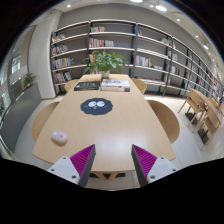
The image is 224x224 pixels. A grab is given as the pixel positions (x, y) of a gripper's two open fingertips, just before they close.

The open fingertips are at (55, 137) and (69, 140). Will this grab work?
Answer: No

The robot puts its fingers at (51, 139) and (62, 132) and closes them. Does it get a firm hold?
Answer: Yes

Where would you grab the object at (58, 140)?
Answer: [[55, 144], [64, 131]]

